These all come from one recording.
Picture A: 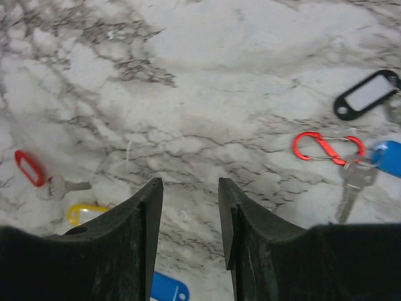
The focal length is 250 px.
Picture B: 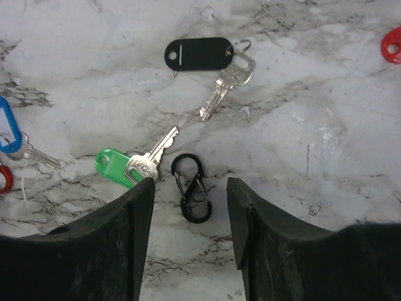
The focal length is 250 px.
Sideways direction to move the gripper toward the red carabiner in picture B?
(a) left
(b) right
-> (a) left
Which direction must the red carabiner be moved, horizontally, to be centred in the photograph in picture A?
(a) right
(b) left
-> (b) left
